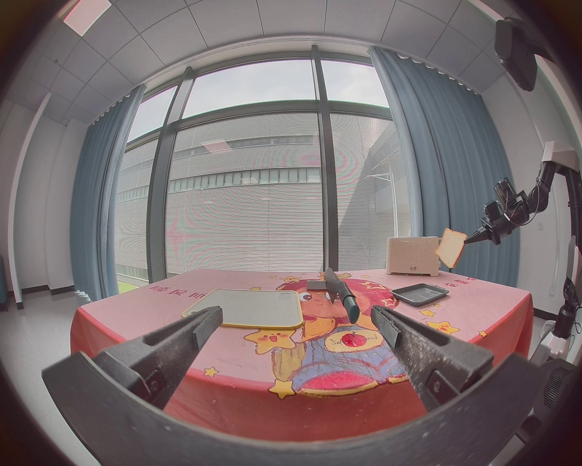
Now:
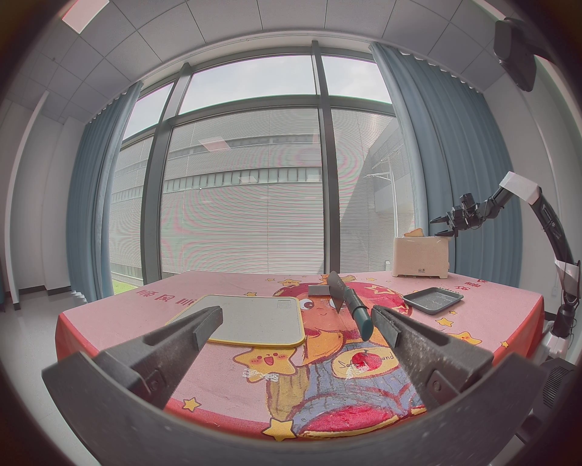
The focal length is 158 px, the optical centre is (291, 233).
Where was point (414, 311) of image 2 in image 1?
[400, 303]
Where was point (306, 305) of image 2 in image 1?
[304, 297]
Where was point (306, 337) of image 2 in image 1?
[304, 321]
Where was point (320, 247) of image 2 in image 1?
[319, 246]
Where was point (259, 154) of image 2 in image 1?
[261, 157]
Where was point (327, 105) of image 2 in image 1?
[326, 109]
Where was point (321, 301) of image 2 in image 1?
[318, 294]
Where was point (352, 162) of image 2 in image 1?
[350, 165]
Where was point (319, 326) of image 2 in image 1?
[315, 313]
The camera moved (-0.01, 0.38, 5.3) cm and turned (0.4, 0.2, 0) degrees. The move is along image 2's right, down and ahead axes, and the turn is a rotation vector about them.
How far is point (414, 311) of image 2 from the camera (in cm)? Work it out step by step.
Same point in image 1: (400, 303)
Lens distortion: too large to triangulate
Estimated depth ≈ 27.1 cm
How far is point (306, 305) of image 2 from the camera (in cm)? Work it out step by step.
Same point in image 1: (304, 297)
Lens distortion: small
With the camera's turn undone = (304, 297) rotated by (-0.4, -0.2, 0) degrees = (303, 298)
Parallax in y = 298 - 305 = -7 px, too small to triangulate
Estimated depth ≈ 36.2 cm
